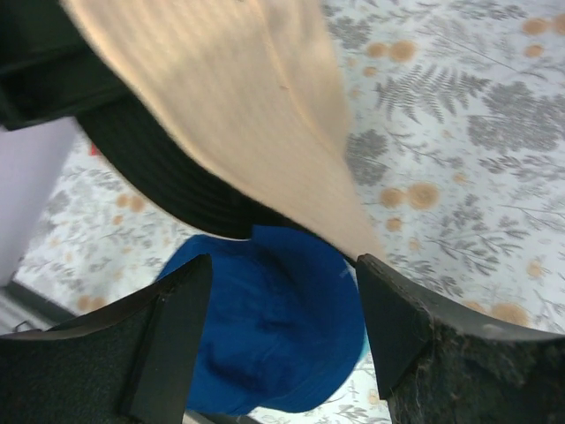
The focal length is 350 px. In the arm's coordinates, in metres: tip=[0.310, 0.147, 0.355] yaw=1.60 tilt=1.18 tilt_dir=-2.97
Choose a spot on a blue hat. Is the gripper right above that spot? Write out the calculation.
Blue hat: pixel (281, 342)
Where the gripper would land: (375, 298)
Offset right in the image: about -0.056 m
Offset up in the image: about -0.043 m
Image right, in the arm's axes = (cos(yaw), sin(yaw)) = (cos(1.60), sin(1.60)) = (-0.029, 1.000)
Image up, in the arm's axes = (-sin(yaw), cos(yaw)) = (-1.000, -0.029)
Move = offset right * image right + offset up * image up = -0.056 * (-0.029, 1.000) + (-0.043) * (-1.000, -0.029) = (0.045, -0.055) m
Goal = tip + move = (0.310, 0.147) + (0.045, -0.055) = (0.355, 0.092) m
Length of the move = sqrt(0.045^2 + (-0.055)^2) = 0.071 m
Lined up (within 0.02 m)? 0.071 >= 0.02, so no
